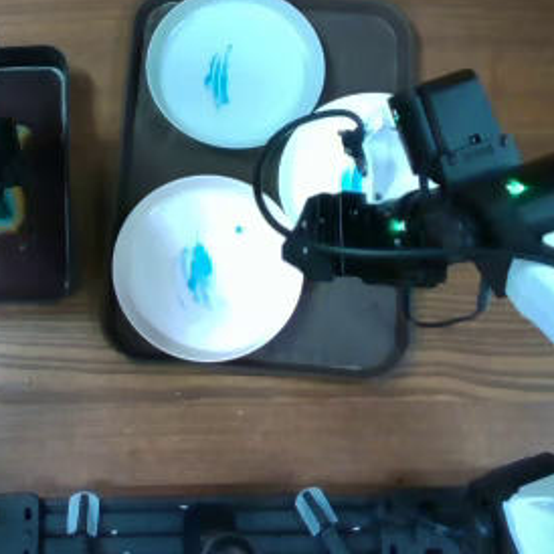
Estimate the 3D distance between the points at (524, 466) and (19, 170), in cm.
47.8
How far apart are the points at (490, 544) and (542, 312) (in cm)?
27.3
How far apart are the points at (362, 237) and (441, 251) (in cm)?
6.9
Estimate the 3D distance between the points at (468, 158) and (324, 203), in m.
0.137
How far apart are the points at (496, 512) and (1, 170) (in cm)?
48.7
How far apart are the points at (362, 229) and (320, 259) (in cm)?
4.0
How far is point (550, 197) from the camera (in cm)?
53.6
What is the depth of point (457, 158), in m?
0.599
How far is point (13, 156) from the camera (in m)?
0.816
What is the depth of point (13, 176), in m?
0.814
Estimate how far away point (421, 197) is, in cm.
66.0
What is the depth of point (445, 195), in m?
0.634
